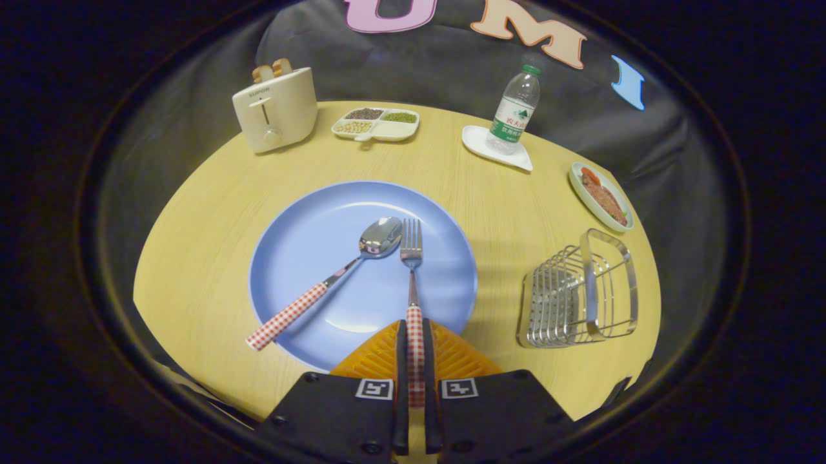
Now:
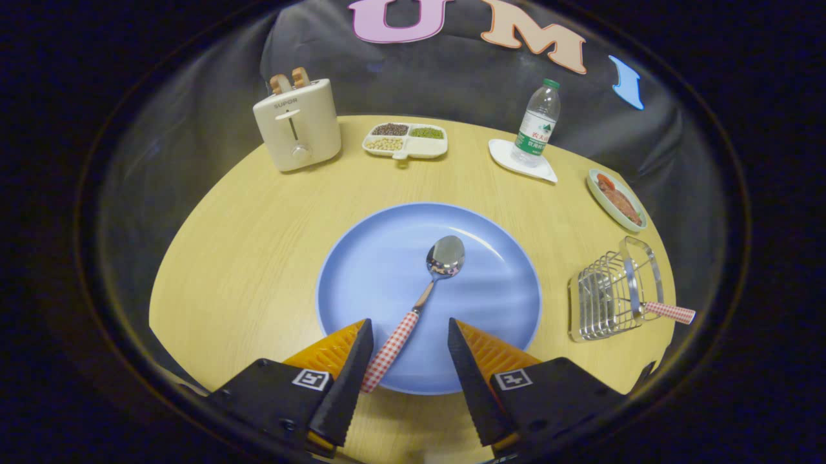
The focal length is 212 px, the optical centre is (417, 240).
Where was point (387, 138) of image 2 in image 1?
[357, 121]
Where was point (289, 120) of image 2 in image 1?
[261, 106]
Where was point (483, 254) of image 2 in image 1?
[423, 237]
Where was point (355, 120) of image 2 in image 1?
[334, 105]
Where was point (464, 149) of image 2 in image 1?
[435, 134]
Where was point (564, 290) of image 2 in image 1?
[518, 286]
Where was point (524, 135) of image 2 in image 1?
[498, 120]
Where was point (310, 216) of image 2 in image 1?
[268, 195]
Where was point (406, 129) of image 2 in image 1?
[380, 113]
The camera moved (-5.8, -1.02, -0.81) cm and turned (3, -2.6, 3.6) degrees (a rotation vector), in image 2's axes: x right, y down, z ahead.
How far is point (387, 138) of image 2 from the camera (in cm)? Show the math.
Match in image 1: (357, 121)
Lens distortion: too large to triangulate
Estimated depth ≈ 37.1 cm
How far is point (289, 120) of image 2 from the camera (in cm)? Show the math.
Match in image 1: (261, 106)
Lens distortion: too large to triangulate
Estimated depth ≈ 23.0 cm
